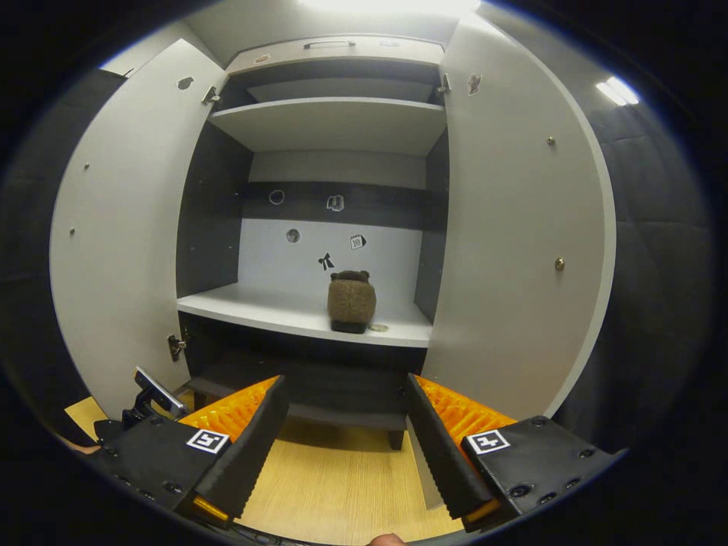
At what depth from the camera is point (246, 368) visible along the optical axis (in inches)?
18.66

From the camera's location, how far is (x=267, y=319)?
375mm

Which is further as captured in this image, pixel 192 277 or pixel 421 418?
pixel 192 277

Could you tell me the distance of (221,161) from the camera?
446 mm

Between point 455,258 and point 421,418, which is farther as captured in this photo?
point 455,258

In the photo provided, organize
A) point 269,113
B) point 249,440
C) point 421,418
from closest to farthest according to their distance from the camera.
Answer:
point 249,440
point 421,418
point 269,113

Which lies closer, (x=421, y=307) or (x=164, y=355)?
(x=164, y=355)

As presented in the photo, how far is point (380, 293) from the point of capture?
0.62 m

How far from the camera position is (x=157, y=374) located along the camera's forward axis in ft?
0.87

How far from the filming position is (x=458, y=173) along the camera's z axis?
0.31 m

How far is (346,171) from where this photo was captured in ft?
1.96

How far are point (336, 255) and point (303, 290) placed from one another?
13.7cm

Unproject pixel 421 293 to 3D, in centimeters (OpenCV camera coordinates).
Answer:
(13.6, 5.3, 56.3)

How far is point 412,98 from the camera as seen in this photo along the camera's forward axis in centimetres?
42.6

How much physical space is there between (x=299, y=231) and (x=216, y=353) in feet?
1.36

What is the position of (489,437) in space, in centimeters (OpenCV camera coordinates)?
(4.8, 6.8, 6.1)

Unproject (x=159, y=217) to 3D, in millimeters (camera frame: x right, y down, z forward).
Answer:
(-342, -111, 291)

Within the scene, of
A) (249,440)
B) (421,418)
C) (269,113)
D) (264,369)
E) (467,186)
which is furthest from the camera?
(264,369)

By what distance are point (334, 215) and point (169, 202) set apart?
0.40m

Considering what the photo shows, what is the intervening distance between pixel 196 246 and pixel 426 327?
50.0cm

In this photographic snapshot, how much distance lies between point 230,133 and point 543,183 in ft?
2.07

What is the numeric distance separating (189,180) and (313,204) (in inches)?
12.86

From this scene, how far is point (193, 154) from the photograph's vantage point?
1.106 ft
